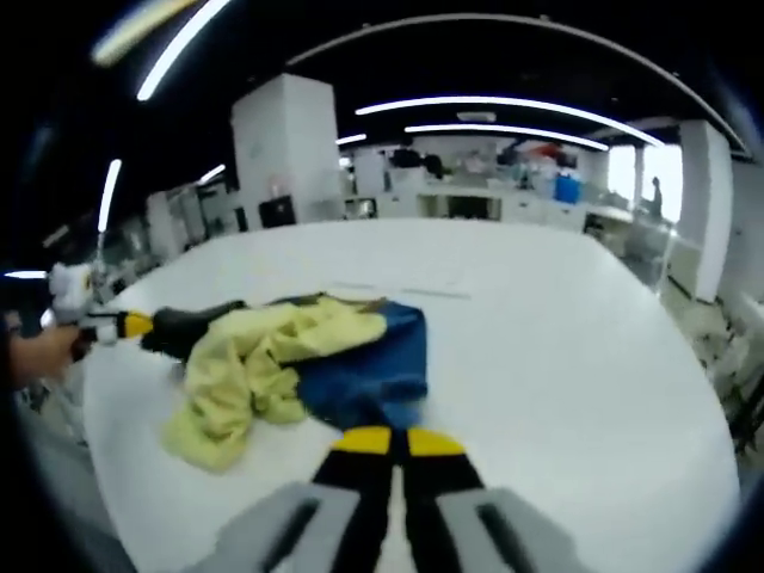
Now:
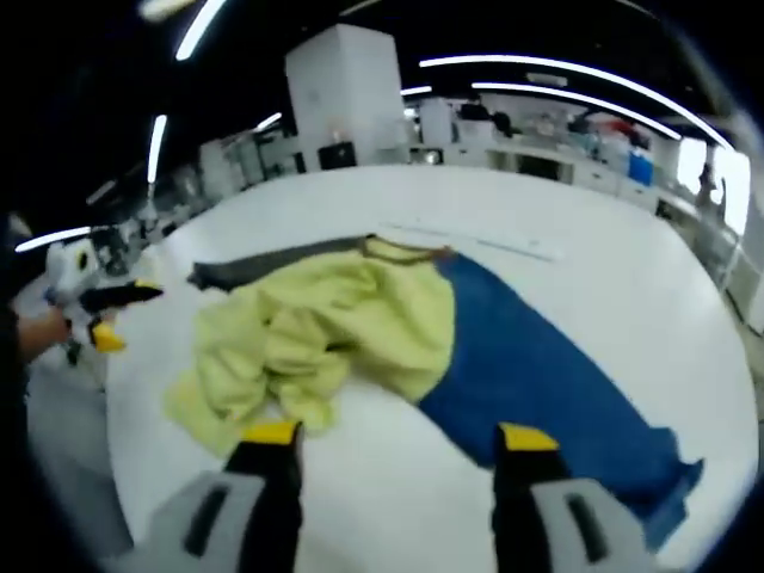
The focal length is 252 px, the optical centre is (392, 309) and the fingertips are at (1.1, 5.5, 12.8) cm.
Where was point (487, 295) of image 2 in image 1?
[411, 331]
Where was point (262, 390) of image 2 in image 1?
[250, 415]
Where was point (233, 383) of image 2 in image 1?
[227, 412]
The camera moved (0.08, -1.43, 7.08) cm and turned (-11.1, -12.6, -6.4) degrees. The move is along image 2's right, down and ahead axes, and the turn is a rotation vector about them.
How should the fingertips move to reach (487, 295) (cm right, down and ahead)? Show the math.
In image 1: (411, 331)
Lens distortion: too large to triangulate
Estimated depth ≈ 23.8 cm
Right of the camera ≈ 9.5 cm
Down from the camera ≈ -1.4 cm
From the fingertips = (right, down, depth) - fingertips = (9.5, -1.4, 23.8) - (1.1, 5.5, 12.8) = (8.4, -6.9, 11.0) cm
Would the fingertips close on that exact spot? no
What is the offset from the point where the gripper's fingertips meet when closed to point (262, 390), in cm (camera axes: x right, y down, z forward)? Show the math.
In image 1: (250, 415)
Lens distortion: too large to triangulate
Estimated depth ≈ 16.6 cm
Right of the camera ≈ -9.9 cm
Down from the camera ≈ 6.2 cm
From the fingertips = (right, down, depth) - fingertips = (-9.9, 6.2, 16.6) - (1.1, 5.5, 12.8) = (-11.0, 0.7, 3.8) cm
Would the fingertips close on that exact spot? no
